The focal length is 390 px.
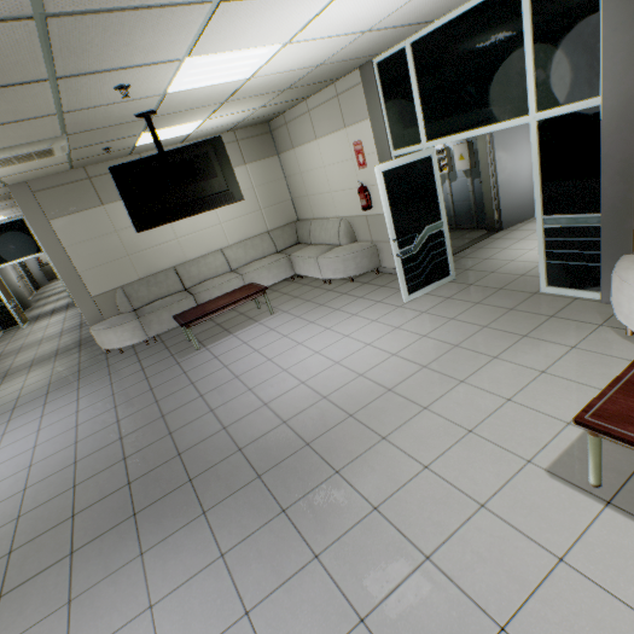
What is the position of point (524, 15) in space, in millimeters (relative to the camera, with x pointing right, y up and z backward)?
(2030, 2927, -3783)

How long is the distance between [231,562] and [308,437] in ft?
4.00

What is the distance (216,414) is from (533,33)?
5.14 metres

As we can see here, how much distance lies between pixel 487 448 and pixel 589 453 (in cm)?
72

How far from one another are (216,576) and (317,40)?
15.5ft

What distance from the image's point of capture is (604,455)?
2.45 metres

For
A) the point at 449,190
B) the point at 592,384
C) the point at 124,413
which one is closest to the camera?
the point at 592,384

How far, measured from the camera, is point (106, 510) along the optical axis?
11.5 ft

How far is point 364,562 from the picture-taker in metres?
2.31

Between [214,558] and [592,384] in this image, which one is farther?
[592,384]

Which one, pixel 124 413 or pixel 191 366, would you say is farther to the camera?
pixel 191 366

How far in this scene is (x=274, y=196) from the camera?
362 inches

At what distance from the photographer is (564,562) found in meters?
1.95

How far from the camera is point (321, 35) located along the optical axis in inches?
151

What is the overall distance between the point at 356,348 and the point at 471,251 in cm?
357

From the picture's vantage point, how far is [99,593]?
270cm

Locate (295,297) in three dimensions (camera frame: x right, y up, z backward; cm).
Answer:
(-41, 36, -766)

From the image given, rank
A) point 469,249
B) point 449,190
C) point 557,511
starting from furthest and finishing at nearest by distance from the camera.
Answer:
point 449,190
point 469,249
point 557,511

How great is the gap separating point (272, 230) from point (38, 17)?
7.16 meters

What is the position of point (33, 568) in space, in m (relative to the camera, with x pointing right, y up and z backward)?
(-2.26, -2.01, -3.12)

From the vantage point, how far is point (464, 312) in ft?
16.2

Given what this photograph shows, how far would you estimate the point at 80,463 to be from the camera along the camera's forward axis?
4.38m

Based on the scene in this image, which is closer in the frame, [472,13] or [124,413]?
[472,13]
